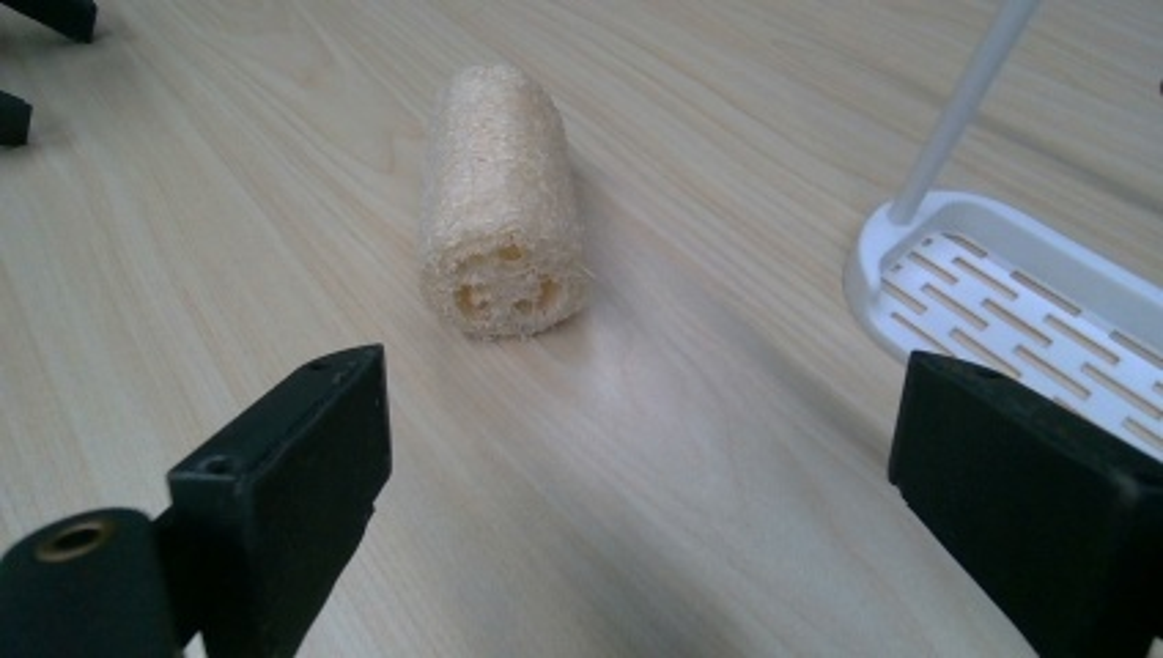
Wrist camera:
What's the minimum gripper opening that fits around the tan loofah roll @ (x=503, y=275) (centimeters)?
4.3cm
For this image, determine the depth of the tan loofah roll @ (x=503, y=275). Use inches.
6.5in
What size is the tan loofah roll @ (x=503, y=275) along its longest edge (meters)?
0.089m
